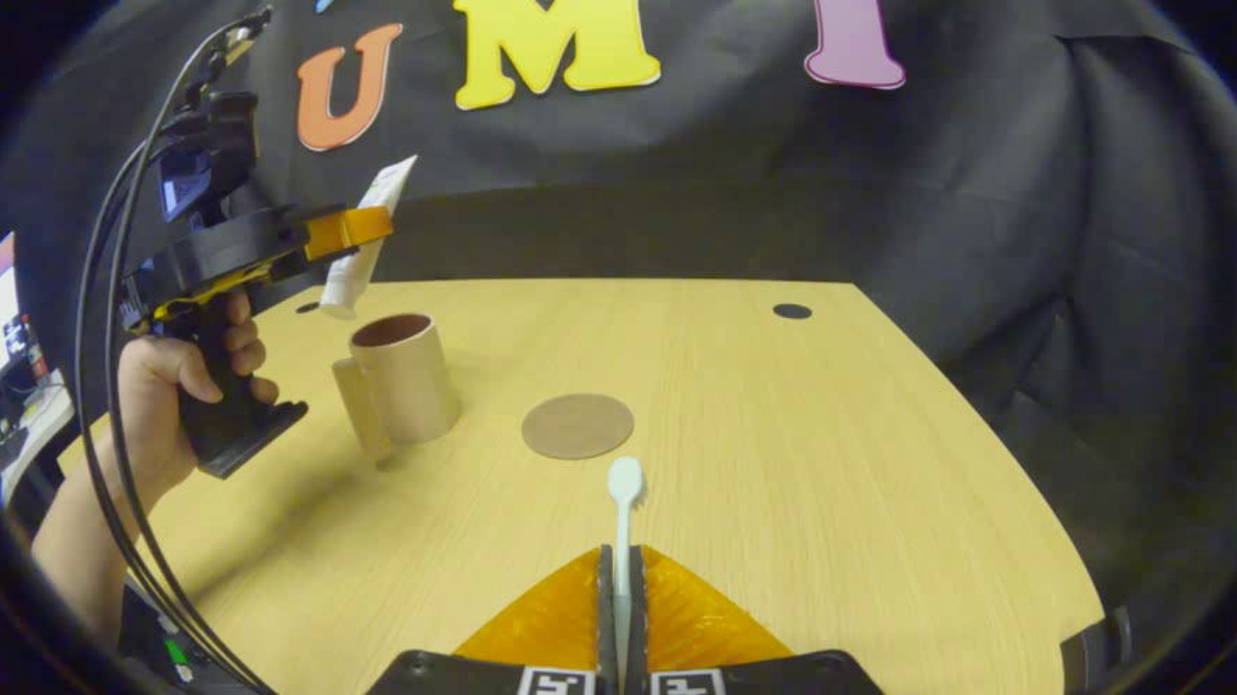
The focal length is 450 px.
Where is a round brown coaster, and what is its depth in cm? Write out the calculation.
Location: (577, 426)
Edges: (522, 426), (633, 426)
Apparent size = 633 - 522 = 111 px
Physical size ≈ 9.6 cm
Distance from the camera = focal length · physical size / apparent size = 450 · 9.6 / 111 = 38.9 cm
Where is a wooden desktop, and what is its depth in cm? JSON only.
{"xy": [793, 488], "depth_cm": 28.9}
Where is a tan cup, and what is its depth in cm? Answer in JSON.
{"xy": [404, 379], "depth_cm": 32.8}
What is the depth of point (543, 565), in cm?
24.1
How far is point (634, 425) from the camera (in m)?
0.375
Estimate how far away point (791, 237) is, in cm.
65.4
